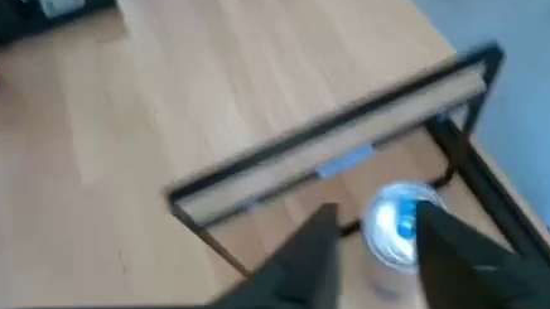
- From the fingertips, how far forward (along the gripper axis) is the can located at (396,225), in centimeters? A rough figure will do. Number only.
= 11
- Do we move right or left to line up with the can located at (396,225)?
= right
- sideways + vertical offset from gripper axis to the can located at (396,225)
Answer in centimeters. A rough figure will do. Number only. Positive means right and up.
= (3, -6)
